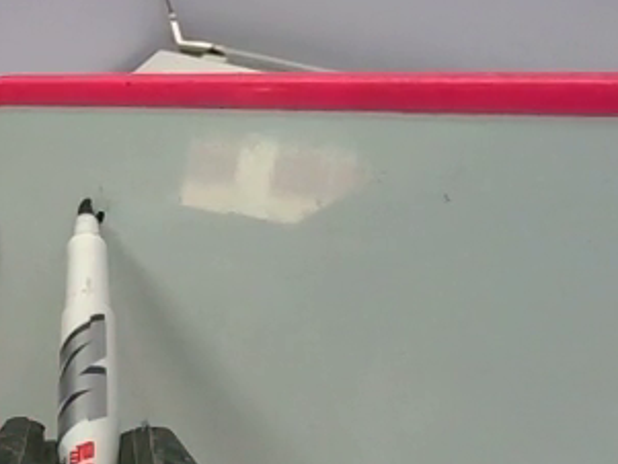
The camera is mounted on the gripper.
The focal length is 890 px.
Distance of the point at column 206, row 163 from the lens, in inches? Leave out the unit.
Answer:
6.7
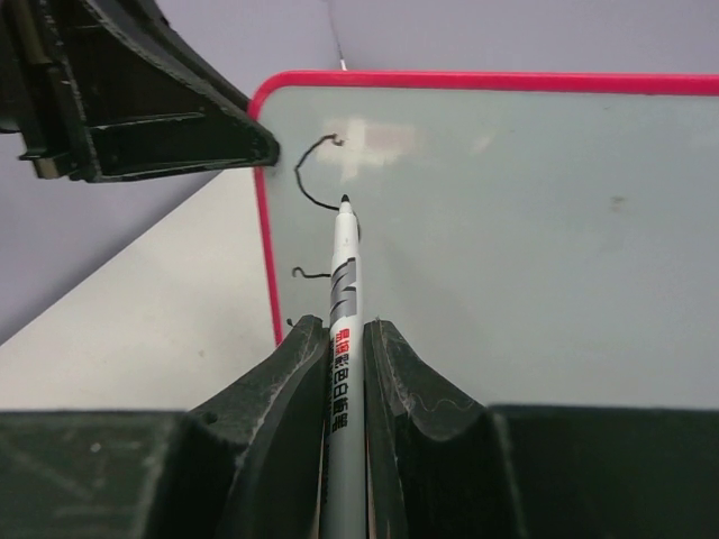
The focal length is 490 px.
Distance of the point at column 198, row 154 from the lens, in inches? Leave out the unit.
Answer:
8.7
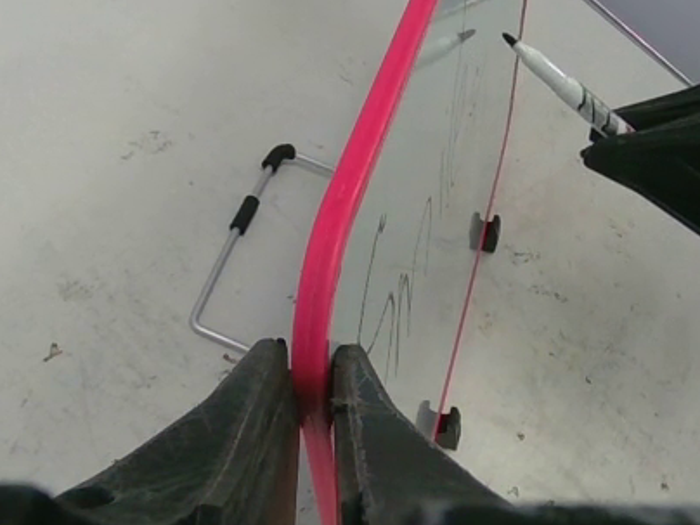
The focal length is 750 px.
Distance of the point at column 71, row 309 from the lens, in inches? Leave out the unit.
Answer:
15.9
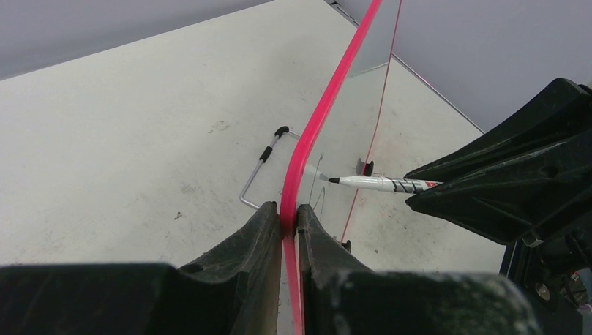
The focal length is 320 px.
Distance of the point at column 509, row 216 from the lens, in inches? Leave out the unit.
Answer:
8.2
